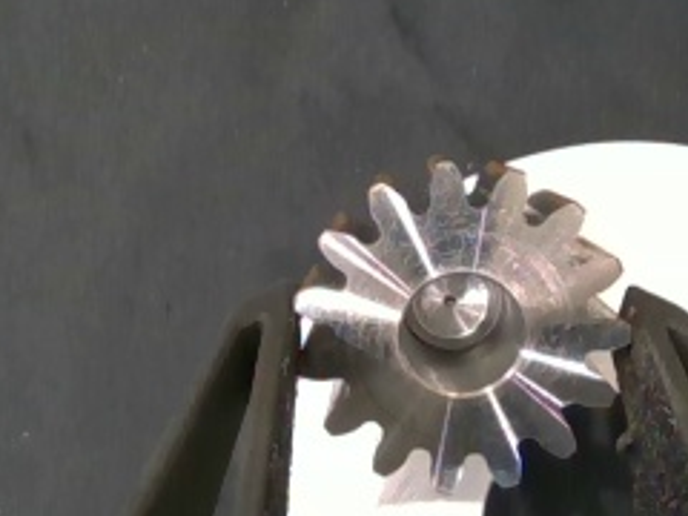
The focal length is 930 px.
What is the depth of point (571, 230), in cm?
10.9
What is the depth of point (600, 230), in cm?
16.1
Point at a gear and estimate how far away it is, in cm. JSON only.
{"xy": [471, 319], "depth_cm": 11.1}
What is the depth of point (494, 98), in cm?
16.6
